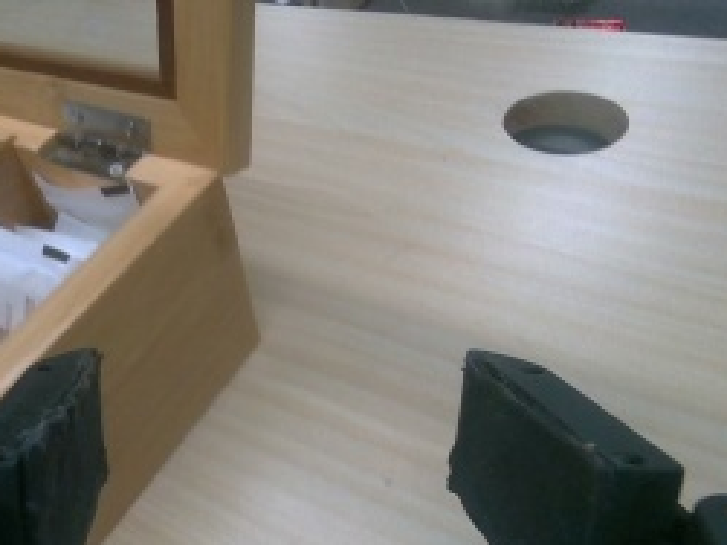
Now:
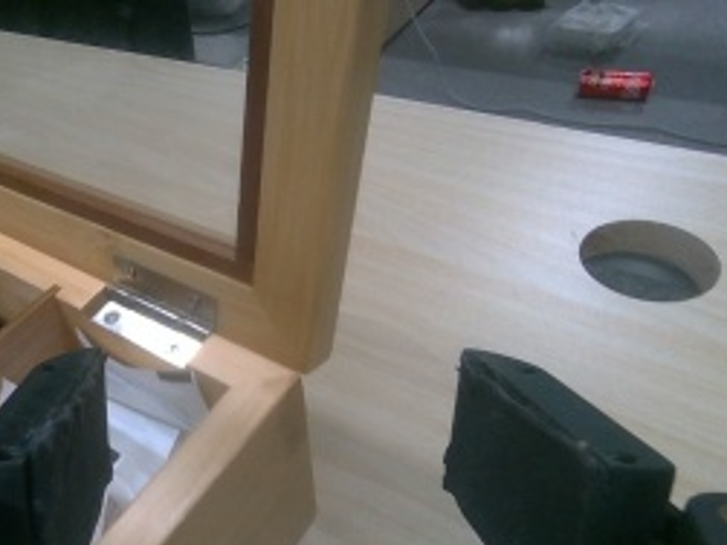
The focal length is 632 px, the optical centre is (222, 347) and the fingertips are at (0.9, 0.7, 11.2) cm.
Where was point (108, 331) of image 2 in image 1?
[59, 168]
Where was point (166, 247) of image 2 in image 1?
[103, 82]
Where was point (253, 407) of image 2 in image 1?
[179, 197]
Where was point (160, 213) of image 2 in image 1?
[98, 58]
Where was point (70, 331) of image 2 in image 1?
[28, 176]
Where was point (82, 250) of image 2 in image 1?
[35, 105]
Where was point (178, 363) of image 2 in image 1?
[117, 177]
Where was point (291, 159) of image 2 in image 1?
out of view
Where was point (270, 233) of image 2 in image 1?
[184, 46]
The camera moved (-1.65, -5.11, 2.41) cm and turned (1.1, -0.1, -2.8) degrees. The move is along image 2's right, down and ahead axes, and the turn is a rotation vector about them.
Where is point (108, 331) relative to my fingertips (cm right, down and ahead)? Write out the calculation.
Same point in image 1: (59, 168)
Lens distortion: small
Without the rotation = (59, 168) rotated by (-1.1, 0.1, 2.8) degrees = (70, 173)
Parallax in y = 173 - 331 = -158 px
Pixels from centre = 173 - 347 = -174 px
Depth = (focal length × move down - pixels from centre × move ahead) / parallax = (632 × (-5.11) - (-174) × 2.41) / (-158) = (-3229.52 - (-419.34)) / (-158) = -2810.18 / (-158) = 17.8 cm
Right of the camera = (x - centre x) × depth / focal length = (108 - 222) × 17.8 / 632 = -3.2 cm
Down from the camera = (y - centre y) × depth / focal length = (331 - 347) × 17.8 / 632 = -0.5 cm
From the fingertips = (right, down, depth) - fingertips = (-3.2, -0.5, 17.8) - (0.9, 0.7, 11.2) = (-4.1, -1.2, 6.6) cm
Is that point where the fingertips would close? no
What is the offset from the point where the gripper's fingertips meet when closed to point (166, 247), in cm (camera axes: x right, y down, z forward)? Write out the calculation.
Same point in image 1: (103, 82)
Lens distortion: small
Without the rotation = (103, 82) rotated by (-1.1, 0.1, 2.8) degrees = (118, 91)
Parallax in y = 91 - 247 = -156 px
Pixels from centre = 91 - 347 = -256 px
Depth = (focal length × move down - pixels from centre × move ahead) / parallax = (632 × (-5.11) - (-256) × 2.41) / (-156) = (-3229.52 - (-616.96)) / (-156) = -2612.56 / (-156) = 16.7 cm
Right of the camera = (x - centre x) × depth / focal length = (166 - 222) × 16.7 / 632 = -1.5 cm
Down from the camera = (y - centre y) × depth / focal length = (247 - 347) × 16.7 / 632 = -2.6 cm
From the fingertips = (right, down, depth) - fingertips = (-1.5, -2.6, 16.7) - (0.9, 0.7, 11.2) = (-2.4, -3.3, 5.5) cm
Is that point where the fingertips would close? no
